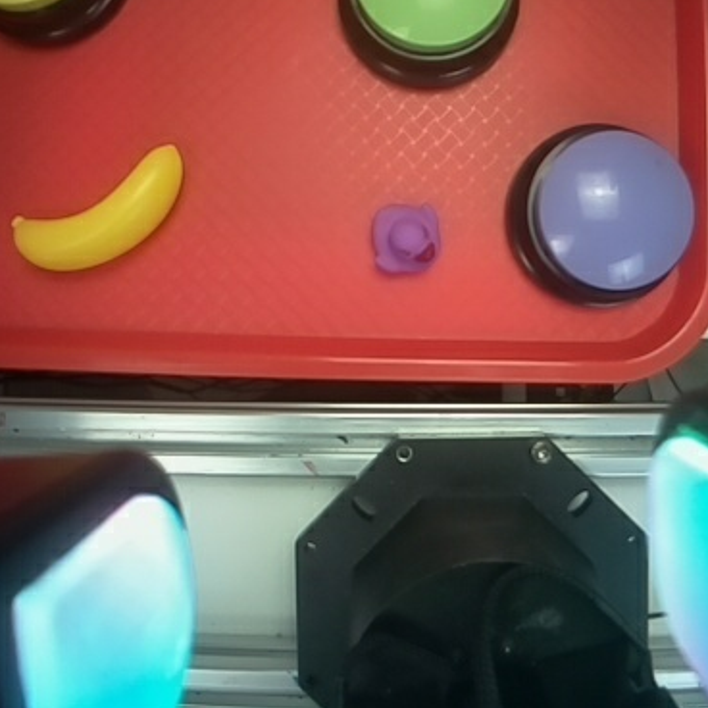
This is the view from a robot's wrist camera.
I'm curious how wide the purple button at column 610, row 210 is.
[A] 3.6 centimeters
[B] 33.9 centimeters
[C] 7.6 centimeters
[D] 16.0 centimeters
[C]
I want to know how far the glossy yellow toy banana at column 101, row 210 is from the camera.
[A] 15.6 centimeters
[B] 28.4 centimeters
[B]
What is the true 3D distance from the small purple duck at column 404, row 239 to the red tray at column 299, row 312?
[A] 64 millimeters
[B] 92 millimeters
[A]
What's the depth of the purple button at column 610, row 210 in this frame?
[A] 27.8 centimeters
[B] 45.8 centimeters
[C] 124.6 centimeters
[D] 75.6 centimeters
[A]
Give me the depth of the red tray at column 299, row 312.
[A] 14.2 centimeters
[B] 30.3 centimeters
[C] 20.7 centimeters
[B]
